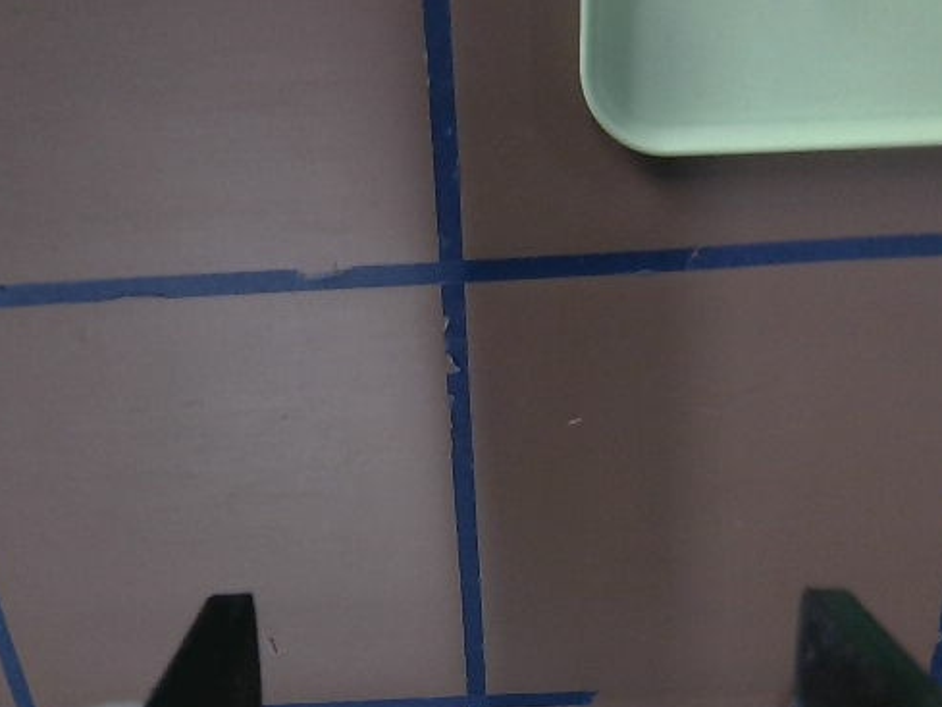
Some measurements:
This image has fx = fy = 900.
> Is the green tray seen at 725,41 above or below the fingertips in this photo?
above
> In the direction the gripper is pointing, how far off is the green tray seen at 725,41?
211 mm
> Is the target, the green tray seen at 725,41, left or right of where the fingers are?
right
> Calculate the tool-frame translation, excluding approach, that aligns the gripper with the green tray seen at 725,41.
right: 83 mm, then up: 131 mm
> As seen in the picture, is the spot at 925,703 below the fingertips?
yes
